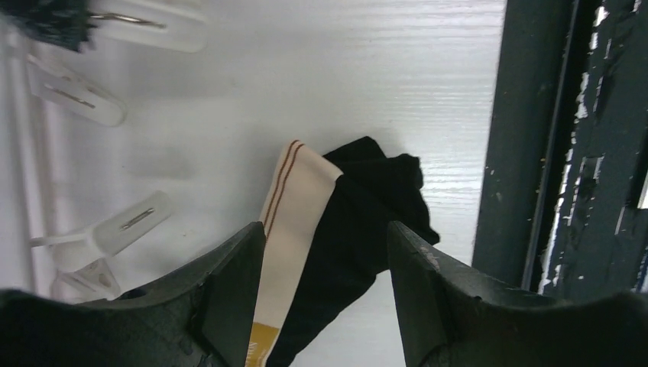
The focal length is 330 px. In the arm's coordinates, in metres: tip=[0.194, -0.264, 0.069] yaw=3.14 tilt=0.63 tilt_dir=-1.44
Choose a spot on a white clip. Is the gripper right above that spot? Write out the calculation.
White clip: at (57, 84)
Spot straight below the gripper: (331, 202)
Error right in the image ≈ -0.168 m
Error up in the image ≈ 0.065 m
Image right, in the arm's axes = (cos(yaw), sin(yaw)) = (cos(3.14), sin(3.14)) = (-1.000, 0.002)
Image up, in the arm's axes = (-sin(yaw), cos(yaw)) = (-0.002, -1.000)
Move = error right × image right + error up × image up = -0.168 × (-1.000, 0.002) + 0.065 × (-0.002, -1.000) = (0.168, -0.065) m
New position = tip + move = (0.194, -0.264) + (0.168, -0.065) = (0.362, -0.329) m
Length of the move = √(0.168² + (-0.065)²) = 0.180 m
Lined up (within 0.02 m)? 0.180 ≥ 0.02, so no
